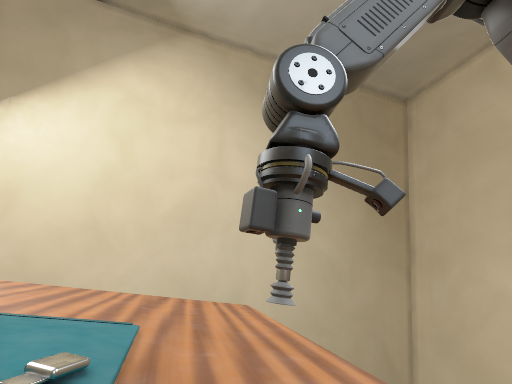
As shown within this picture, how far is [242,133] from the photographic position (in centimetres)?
211.3

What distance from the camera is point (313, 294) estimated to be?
6.504ft

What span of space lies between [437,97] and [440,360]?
6.438ft

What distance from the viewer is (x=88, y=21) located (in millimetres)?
1976

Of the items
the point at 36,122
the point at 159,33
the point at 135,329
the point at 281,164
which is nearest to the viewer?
the point at 281,164

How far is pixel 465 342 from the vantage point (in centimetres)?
175.1

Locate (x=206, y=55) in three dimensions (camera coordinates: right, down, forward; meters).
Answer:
(-0.380, -1.047, 2.178)

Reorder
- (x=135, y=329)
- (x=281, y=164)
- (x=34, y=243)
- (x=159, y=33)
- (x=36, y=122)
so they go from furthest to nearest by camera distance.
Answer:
1. (x=159, y=33)
2. (x=36, y=122)
3. (x=34, y=243)
4. (x=135, y=329)
5. (x=281, y=164)

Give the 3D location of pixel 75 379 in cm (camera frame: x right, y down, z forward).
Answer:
(-13.1, 13.6, 20.6)

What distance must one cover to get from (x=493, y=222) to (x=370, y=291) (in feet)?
2.948

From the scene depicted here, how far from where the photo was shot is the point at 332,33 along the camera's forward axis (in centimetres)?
28.0

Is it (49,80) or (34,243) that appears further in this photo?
(49,80)

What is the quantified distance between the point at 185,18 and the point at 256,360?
2.345 m

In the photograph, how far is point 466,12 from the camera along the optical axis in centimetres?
39.8

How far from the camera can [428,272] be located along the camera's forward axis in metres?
2.095

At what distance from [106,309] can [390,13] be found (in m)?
0.606

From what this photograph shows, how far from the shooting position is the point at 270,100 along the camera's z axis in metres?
0.274

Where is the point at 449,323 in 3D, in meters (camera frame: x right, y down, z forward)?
(1.274, 0.866, 1.870)

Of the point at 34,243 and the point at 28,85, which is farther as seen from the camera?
the point at 28,85

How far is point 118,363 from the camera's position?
0.808 feet

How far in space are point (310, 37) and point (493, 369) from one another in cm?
214.2

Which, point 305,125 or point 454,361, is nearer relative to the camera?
point 305,125

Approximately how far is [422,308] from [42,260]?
2509 mm
